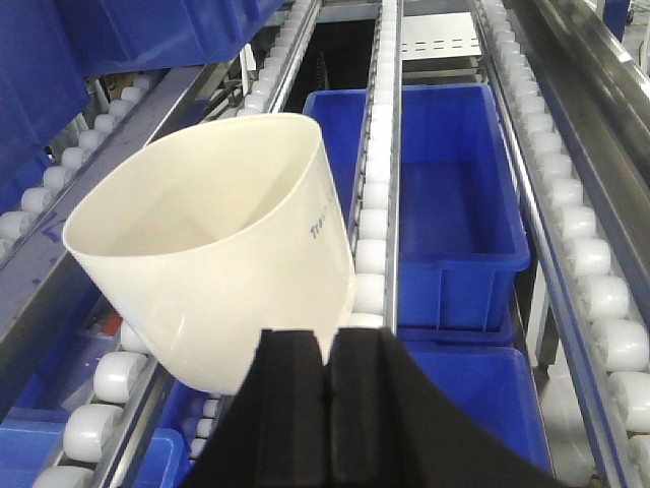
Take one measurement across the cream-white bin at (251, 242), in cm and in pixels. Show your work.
True size ≈ 12.6 cm
Opposite edges: (110, 301), (338, 207)
Size in the image = √((338 - 110)² + (301 - 207)²) = 247 px
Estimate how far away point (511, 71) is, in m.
0.558
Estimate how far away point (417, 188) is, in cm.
96.9
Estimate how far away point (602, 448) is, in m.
0.259
